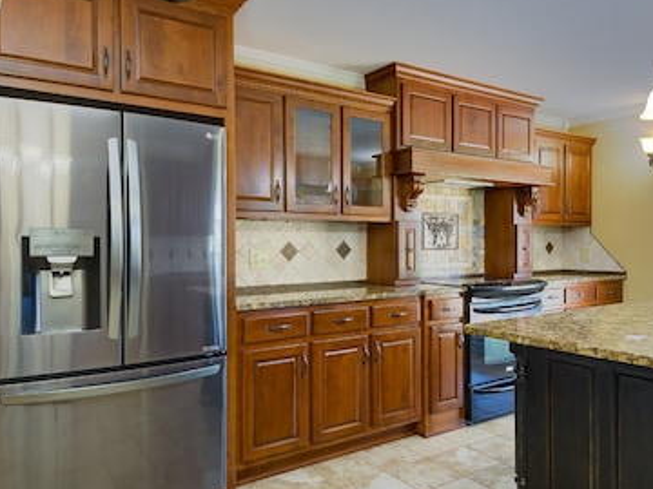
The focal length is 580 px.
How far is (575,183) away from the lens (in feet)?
16.7

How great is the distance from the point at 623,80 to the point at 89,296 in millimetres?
3766

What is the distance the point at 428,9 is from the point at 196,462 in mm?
2485

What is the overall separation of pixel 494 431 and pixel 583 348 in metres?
2.15

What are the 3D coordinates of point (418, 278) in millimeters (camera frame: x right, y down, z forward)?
(631, 232, 3920)

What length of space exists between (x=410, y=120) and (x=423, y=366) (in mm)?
1618

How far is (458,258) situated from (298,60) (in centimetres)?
200

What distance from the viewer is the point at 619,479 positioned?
1.99m

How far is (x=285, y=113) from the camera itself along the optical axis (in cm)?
346

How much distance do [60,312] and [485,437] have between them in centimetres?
260

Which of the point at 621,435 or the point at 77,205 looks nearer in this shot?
the point at 621,435

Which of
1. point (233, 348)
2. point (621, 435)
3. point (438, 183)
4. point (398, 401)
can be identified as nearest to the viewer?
point (621, 435)

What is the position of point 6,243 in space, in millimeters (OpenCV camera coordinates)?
(-1207, 2, 2326)

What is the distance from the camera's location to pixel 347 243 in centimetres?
408

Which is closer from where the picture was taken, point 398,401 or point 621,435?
point 621,435

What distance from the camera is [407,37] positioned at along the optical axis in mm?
3365

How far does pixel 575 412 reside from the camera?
2.12 meters

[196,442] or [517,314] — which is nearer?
[196,442]

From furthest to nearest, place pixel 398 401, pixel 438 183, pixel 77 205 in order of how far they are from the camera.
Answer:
pixel 438 183 > pixel 398 401 > pixel 77 205

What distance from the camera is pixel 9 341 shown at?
7.65ft

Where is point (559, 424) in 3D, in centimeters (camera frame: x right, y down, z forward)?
(91, 71, 218)

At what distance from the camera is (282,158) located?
3444mm

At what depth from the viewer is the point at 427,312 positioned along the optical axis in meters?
3.66
